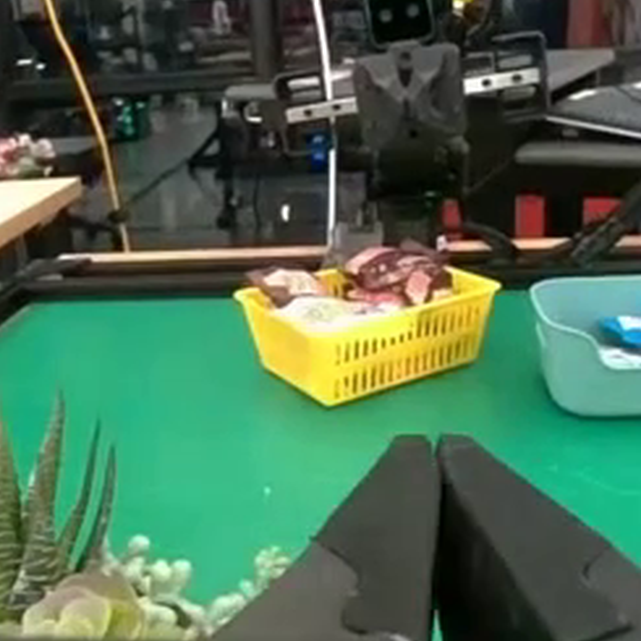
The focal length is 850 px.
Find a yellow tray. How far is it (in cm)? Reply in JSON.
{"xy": [341, 364], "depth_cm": 52.7}
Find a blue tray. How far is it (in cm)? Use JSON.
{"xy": [597, 391], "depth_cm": 49.6}
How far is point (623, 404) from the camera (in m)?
0.497
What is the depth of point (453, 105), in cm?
55.3
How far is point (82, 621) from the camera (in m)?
0.237
